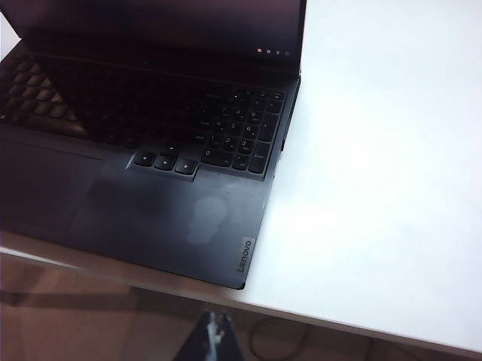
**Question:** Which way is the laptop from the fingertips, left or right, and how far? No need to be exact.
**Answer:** 10 centimeters left

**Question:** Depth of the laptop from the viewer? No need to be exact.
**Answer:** 36 centimeters

